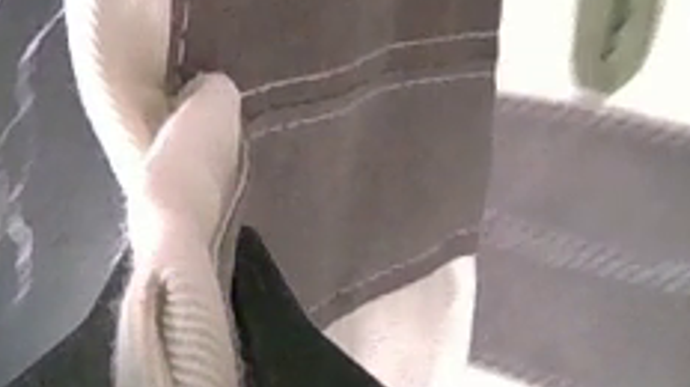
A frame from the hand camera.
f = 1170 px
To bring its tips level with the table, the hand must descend nineteen centimetres.
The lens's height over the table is thirty-two centimetres.
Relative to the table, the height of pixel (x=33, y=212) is zero centimetres.
